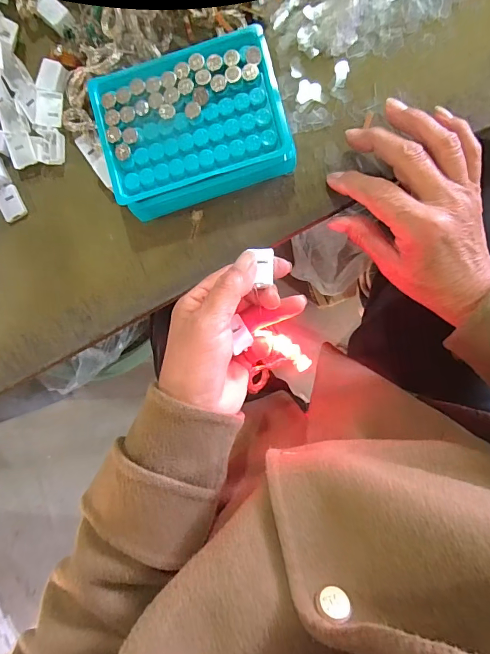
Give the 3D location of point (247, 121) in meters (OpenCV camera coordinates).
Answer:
(0.002, -0.145, 0.277)

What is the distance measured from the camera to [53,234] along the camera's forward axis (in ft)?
1.072

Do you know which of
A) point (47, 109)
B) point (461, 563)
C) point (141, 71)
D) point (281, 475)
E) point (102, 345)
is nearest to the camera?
point (461, 563)

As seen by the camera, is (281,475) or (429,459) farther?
(429,459)

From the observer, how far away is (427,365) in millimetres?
395

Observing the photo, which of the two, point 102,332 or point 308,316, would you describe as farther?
point 308,316

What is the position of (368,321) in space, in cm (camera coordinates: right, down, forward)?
(14.2, -0.7, 45.1)

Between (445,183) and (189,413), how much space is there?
8.85 inches

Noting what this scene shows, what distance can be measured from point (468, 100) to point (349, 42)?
10.0 centimetres

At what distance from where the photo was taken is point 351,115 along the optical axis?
11.77 inches

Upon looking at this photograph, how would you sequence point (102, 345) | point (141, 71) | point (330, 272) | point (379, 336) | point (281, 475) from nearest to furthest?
1. point (281, 475)
2. point (141, 71)
3. point (379, 336)
4. point (330, 272)
5. point (102, 345)

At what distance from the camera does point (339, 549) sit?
7.77 inches

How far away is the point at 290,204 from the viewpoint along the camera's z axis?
0.307 meters

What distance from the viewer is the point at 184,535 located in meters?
0.250

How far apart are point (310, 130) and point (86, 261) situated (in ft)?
0.682

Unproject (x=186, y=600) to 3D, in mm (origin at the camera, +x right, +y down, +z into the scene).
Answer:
(-29, 137, 196)

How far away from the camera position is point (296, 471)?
23.5 centimetres

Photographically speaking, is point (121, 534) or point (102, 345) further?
point (102, 345)

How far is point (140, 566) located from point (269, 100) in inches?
12.70

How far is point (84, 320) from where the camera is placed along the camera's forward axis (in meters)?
0.327

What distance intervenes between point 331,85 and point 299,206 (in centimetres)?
9.4

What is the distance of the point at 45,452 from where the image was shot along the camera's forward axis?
112.3cm

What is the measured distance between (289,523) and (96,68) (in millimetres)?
339
